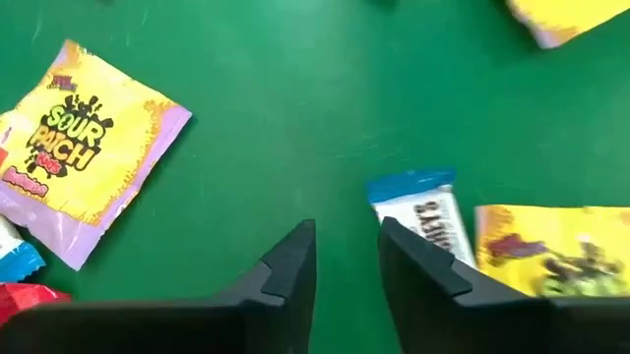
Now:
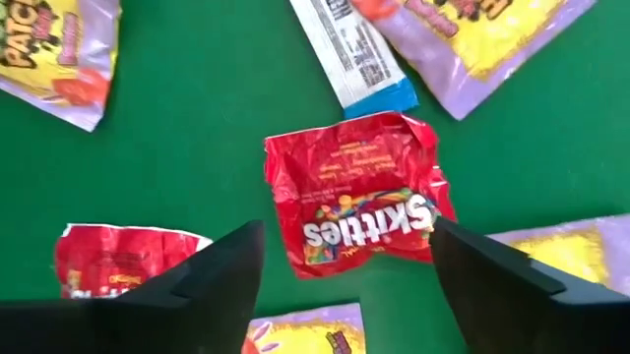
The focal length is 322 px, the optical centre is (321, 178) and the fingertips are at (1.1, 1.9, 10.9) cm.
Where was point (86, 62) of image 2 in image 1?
out of view
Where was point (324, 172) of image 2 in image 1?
out of view
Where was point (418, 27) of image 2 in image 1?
[16, 195]
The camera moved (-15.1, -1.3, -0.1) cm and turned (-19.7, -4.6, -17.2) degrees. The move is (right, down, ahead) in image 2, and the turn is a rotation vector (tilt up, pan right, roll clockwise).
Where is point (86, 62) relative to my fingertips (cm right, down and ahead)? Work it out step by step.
In image 1: out of view, so can't triangulate
Depth ~ 15.4 cm
Right of the camera ~ -11.4 cm
Down from the camera ~ -5.6 cm
Offset = (right, down, depth) - fingertips = (-11.4, -5.6, 15.4) - (1.1, 1.9, 10.9) = (-12.5, -7.5, 4.5) cm
Would closing now pinch that exact spot? no
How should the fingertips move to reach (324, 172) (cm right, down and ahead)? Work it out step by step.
In image 1: out of view, so can't triangulate
Depth ~ 14.3 cm
Right of the camera = (x - centre x) * depth / focal length = (324 - 321) * 14.3 / 322 = 0.1 cm
Down from the camera = (y - centre y) * depth / focal length = (172 - 178) * 14.3 / 322 = -0.3 cm
Offset = (right, down, depth) - fingertips = (0.1, -0.3, 14.3) - (1.1, 1.9, 10.9) = (-1.0, -2.2, 3.4) cm
Would closing now pinch that exact spot? no
